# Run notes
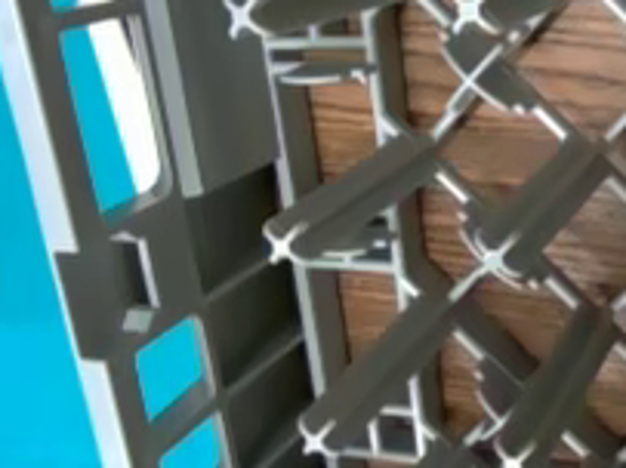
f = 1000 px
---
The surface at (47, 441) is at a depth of 444 mm.
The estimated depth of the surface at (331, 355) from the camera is 348 mm.
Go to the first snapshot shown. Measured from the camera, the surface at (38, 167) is 257 mm away.
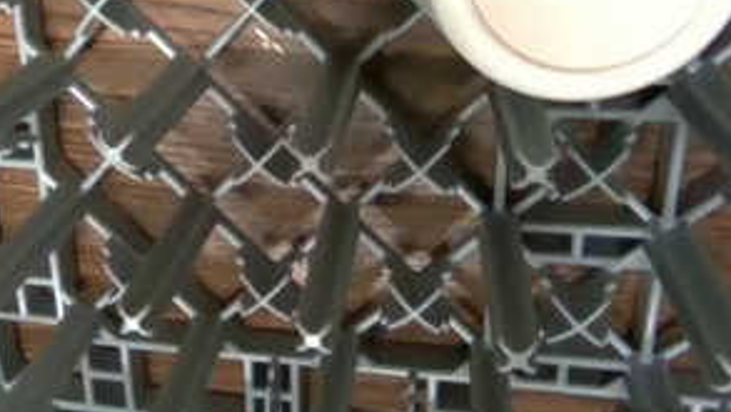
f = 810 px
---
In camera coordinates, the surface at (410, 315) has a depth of 304 mm.
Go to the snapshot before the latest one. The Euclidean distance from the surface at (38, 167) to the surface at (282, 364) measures 113 mm.
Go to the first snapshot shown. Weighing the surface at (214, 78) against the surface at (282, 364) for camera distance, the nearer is the surface at (214, 78).
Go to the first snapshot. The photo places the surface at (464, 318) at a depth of 314 mm.
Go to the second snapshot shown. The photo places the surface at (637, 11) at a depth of 154 mm.
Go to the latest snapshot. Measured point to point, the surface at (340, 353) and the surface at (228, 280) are 52 mm apart.
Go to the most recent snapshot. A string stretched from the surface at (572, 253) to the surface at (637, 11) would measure 146 mm.
